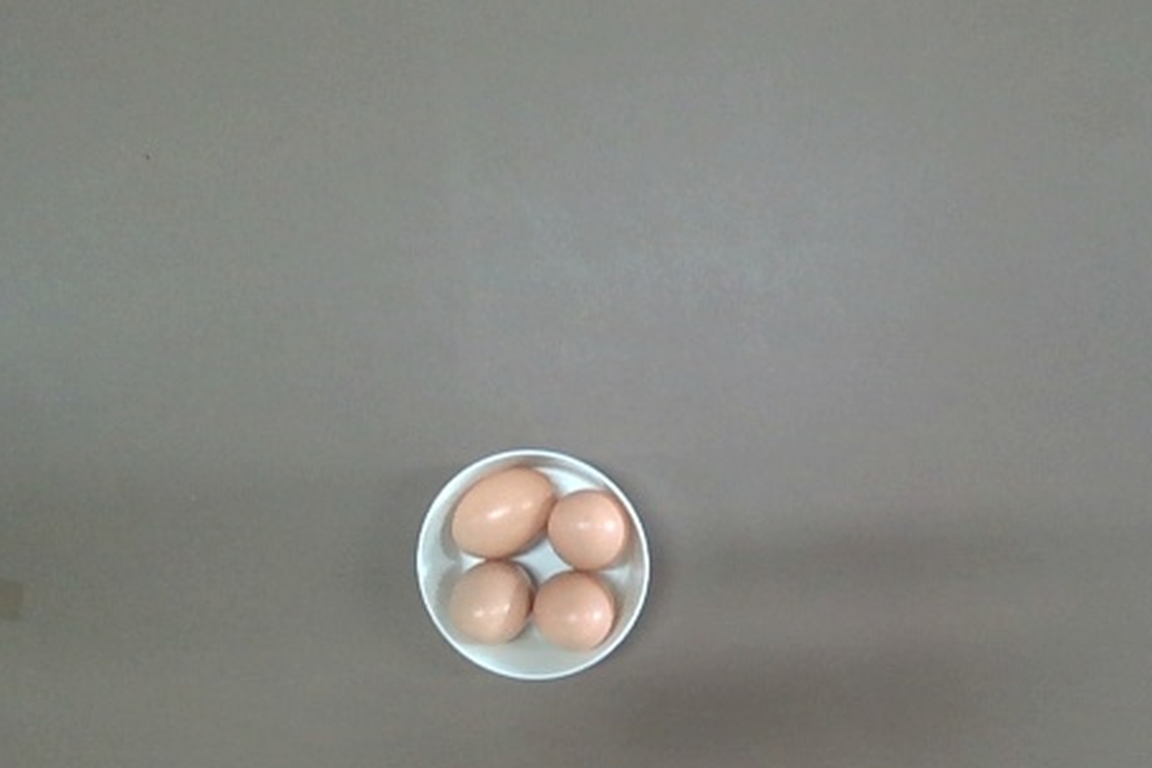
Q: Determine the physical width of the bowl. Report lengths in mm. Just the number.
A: 121
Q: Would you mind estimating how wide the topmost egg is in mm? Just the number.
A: 57
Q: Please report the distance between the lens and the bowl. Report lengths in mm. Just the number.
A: 521
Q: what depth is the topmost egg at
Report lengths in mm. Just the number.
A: 508
